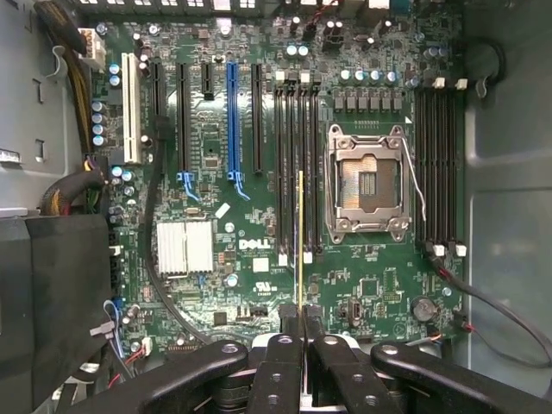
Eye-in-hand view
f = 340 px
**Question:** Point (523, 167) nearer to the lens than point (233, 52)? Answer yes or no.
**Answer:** Yes

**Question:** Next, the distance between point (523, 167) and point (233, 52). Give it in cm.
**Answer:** 24.3

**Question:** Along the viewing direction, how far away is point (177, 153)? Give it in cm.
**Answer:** 28.4

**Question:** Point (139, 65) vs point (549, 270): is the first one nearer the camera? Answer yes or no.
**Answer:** No

